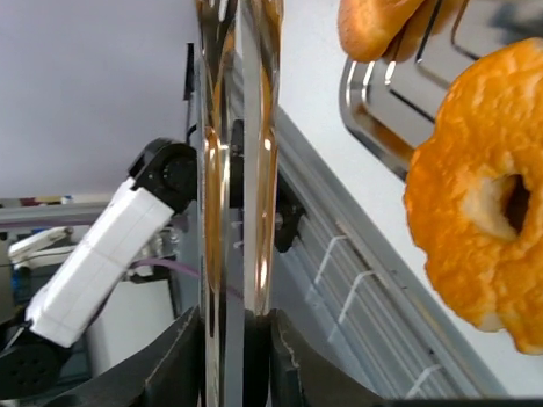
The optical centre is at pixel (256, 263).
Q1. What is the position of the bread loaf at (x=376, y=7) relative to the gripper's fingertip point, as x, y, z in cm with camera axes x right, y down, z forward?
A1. (8.3, -18.1, 14.0)

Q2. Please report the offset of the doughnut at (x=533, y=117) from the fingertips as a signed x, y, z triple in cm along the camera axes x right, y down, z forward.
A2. (12.5, -7.9, 4.3)

